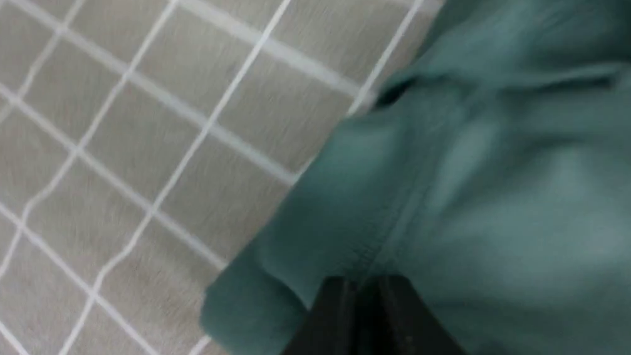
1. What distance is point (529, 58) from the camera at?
0.167 m
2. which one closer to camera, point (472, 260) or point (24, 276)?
point (472, 260)
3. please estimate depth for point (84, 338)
0.236 m
